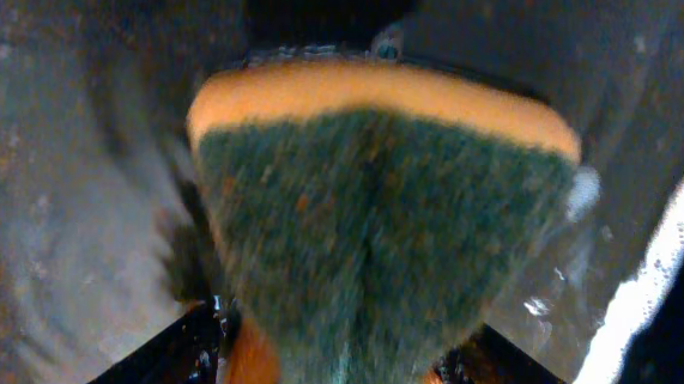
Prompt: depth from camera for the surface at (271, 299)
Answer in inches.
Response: Close to 2 in.

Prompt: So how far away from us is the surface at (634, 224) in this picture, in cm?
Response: Close to 8 cm.

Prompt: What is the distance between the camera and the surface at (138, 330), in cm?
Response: Around 9 cm.

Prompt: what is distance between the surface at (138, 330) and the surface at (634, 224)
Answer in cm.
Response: 12 cm

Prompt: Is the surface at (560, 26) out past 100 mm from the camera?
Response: Nope.

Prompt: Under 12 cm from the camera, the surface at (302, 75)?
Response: Yep.

